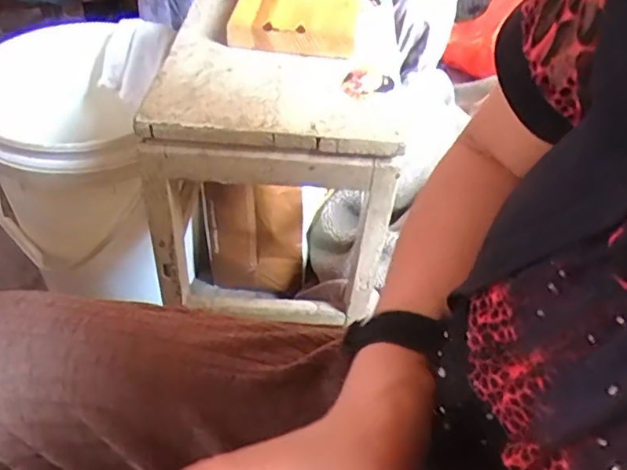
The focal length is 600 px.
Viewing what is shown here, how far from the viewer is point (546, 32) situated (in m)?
0.273

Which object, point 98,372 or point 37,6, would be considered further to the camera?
point 37,6

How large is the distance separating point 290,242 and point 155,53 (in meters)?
0.338

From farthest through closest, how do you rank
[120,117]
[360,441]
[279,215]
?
[120,117] → [279,215] → [360,441]

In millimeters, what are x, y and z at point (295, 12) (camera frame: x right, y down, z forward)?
(-20, -248, 662)

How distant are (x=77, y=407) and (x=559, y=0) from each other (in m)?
0.314

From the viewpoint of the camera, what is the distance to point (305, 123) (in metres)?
0.559

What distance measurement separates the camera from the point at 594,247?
0.197 m

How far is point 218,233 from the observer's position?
88.6cm

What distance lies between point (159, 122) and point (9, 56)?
418mm

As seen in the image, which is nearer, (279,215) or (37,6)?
(279,215)

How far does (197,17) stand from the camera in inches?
27.67

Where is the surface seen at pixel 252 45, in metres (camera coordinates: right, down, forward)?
(-0.067, -0.209, 0.654)

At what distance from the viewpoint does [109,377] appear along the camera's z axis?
0.332 metres

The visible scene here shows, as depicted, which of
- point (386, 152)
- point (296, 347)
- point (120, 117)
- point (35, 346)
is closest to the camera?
point (35, 346)

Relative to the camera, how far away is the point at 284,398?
358mm

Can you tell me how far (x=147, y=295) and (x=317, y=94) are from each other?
394 mm

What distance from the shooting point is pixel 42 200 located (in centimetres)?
71.0

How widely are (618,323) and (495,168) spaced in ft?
0.516

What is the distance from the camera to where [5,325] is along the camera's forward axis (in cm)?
32.5

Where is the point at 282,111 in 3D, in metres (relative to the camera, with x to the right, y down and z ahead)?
(-0.030, -0.117, 0.567)

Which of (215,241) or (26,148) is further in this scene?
(215,241)

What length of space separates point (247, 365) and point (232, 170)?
259 mm
